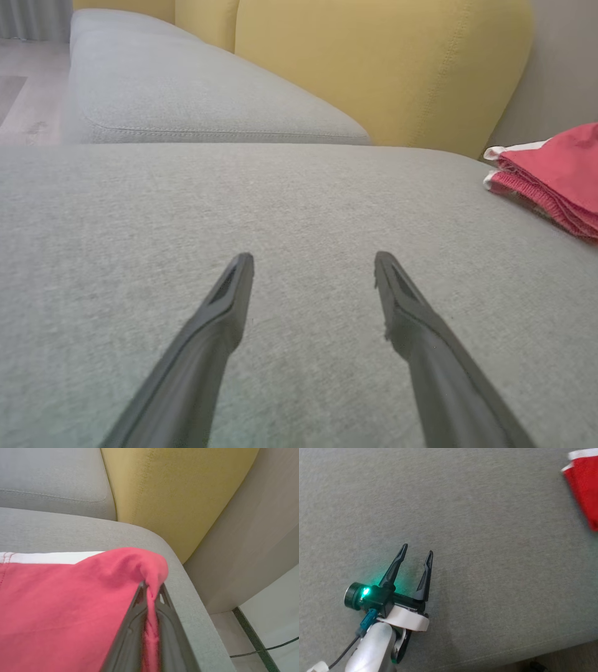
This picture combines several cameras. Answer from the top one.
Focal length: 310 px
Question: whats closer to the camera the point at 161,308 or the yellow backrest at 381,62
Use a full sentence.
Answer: Of the point at 161,308 and the yellow backrest at 381,62, the camera is closer to the point at 161,308.

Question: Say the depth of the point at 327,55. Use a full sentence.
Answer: The depth of the point at 327,55 is 847 millimetres.

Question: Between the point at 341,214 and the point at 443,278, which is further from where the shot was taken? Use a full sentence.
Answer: Depth comparison of the point at 443,278 and the point at 341,214: the farther is the point at 341,214.

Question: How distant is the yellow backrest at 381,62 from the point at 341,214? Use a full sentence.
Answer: The distance separating the point at 341,214 and the yellow backrest at 381,62 is roughly 617 millimetres.

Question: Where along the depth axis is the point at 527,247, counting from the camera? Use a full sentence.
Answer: Relative to the camera, the point at 527,247 sits at a depth of 246 millimetres.

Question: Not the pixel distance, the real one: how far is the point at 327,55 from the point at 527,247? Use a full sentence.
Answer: Taking depth into account, the point at 327,55 and the point at 527,247 are 779 millimetres apart.

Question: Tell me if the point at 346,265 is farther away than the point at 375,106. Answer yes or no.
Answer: No.

